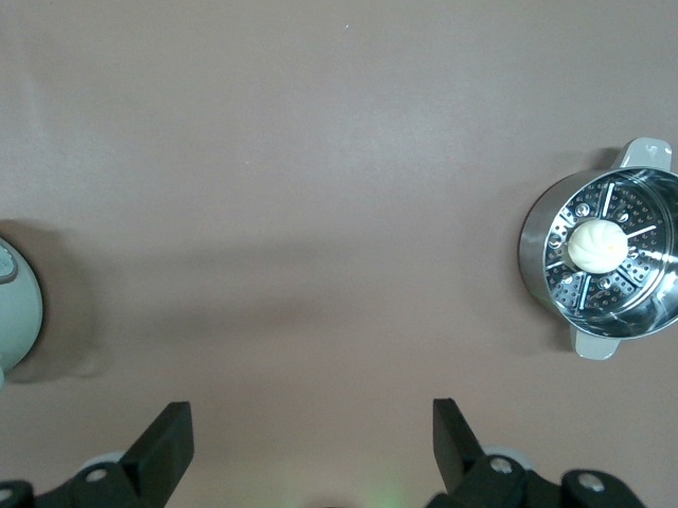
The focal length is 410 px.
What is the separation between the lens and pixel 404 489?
2.243 feet

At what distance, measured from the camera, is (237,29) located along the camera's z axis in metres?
0.562

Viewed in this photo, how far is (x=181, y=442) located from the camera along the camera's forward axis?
14.0 cm

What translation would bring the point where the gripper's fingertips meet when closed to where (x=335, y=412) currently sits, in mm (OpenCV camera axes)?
(0, 193, 495)

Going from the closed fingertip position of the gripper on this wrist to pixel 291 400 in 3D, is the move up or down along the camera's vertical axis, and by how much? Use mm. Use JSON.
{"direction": "down", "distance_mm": 172}

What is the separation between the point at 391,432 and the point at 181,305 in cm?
39.1

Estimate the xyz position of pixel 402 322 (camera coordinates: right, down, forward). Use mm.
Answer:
(93, 103, 636)

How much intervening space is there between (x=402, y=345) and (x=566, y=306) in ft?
0.825

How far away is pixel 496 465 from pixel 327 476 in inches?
25.93

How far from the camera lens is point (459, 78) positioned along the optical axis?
0.575 metres

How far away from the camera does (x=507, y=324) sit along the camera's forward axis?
2.096 feet

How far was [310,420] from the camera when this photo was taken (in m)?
0.660

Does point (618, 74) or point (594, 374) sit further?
point (594, 374)

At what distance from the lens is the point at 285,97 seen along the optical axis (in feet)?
1.900

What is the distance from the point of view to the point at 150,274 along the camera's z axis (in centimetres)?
62.1

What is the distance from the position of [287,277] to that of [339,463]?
0.324 metres

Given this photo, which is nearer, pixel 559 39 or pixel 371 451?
pixel 559 39

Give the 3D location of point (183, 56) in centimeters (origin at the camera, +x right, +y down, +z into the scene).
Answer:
(-22.1, -27.8, 56.8)

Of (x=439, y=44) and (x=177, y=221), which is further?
(x=177, y=221)

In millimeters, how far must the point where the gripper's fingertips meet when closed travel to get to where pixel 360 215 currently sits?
462

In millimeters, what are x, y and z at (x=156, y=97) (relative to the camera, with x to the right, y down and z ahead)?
(-263, -224, 578)

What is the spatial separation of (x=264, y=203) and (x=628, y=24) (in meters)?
0.567

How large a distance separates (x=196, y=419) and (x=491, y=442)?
1.588ft

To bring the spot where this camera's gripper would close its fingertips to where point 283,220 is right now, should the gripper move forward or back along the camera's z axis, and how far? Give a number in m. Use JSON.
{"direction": "forward", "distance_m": 0.445}

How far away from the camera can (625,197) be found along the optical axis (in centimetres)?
57.4
